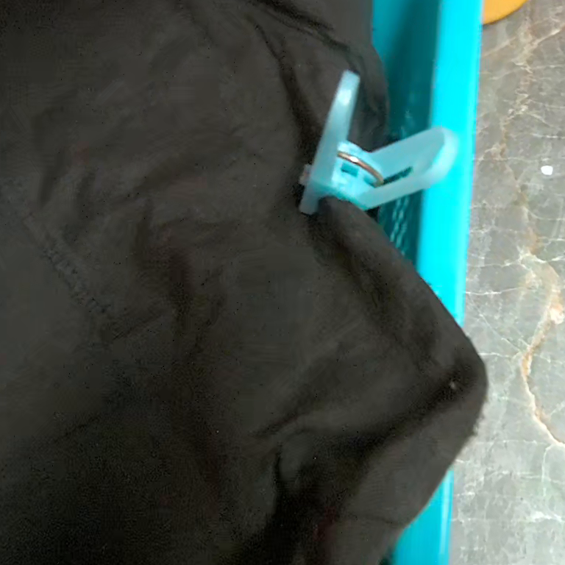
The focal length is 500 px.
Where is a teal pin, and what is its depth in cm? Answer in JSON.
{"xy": [377, 158], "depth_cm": 13.6}
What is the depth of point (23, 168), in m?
0.161
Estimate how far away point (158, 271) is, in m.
0.145
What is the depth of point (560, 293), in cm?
22.6
